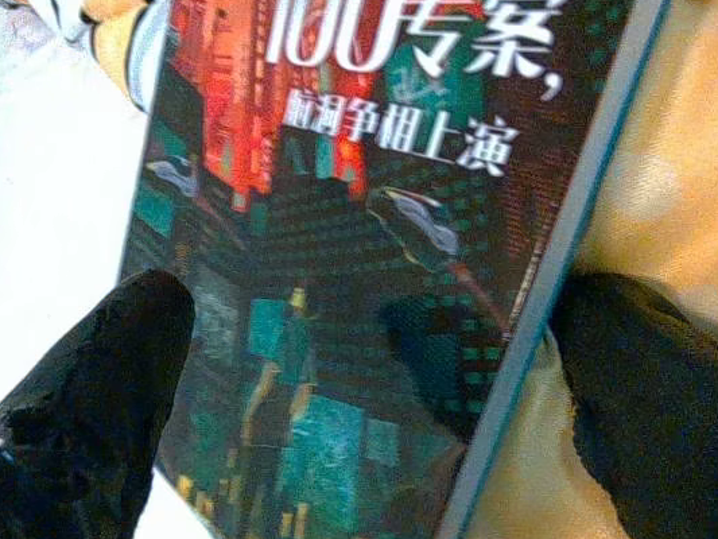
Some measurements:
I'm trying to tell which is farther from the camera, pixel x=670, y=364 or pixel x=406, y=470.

Pixel x=406, y=470, by depth.

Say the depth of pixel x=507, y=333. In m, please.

It's about 0.088 m away.

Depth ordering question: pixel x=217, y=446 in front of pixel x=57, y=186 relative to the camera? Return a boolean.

True

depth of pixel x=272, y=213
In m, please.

It's 0.126 m away.

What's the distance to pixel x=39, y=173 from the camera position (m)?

Looks like 0.286 m.

